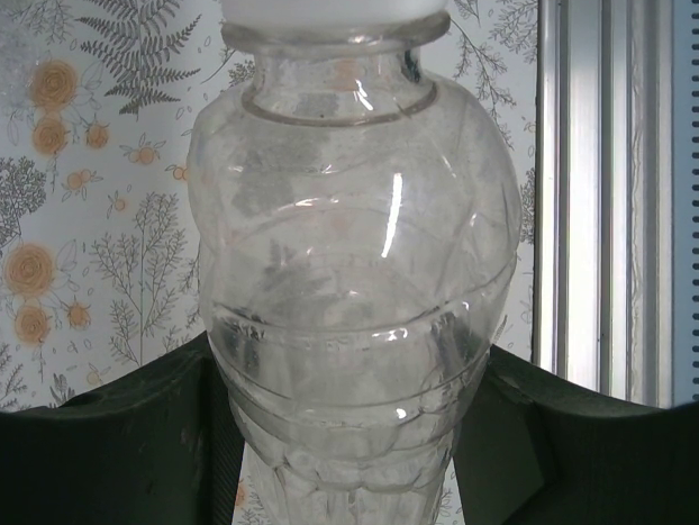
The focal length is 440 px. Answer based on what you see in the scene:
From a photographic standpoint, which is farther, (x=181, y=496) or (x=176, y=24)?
(x=176, y=24)

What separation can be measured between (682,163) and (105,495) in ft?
1.242

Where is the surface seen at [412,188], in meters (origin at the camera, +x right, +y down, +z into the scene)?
(0.043, -0.051, 0.302)

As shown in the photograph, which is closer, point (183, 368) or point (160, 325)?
point (183, 368)

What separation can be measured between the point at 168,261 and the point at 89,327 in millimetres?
79

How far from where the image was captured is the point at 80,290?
1.084 ft

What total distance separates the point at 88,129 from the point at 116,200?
2.43 inches

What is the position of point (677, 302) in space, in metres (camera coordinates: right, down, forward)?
(0.226, 0.028, 0.304)

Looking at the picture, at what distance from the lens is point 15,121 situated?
341mm

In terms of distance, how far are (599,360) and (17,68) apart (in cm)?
49.4

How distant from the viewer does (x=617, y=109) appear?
314 mm

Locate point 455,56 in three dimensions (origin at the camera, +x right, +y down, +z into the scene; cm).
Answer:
(7.8, -15.1, 32.2)

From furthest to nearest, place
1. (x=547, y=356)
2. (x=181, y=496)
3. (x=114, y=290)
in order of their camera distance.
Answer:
(x=114, y=290) > (x=547, y=356) > (x=181, y=496)

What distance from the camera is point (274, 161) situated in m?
0.285

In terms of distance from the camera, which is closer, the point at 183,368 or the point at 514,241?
the point at 183,368

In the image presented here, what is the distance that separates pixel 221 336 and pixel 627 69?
1.130ft

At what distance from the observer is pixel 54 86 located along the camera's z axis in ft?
1.118

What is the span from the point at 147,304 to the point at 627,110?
376 mm

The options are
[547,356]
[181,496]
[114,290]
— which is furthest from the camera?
[114,290]

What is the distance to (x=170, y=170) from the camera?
331 millimetres

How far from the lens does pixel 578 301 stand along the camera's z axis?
1.012ft

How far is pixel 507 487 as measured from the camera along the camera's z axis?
7.9 cm

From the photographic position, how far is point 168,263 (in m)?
0.327
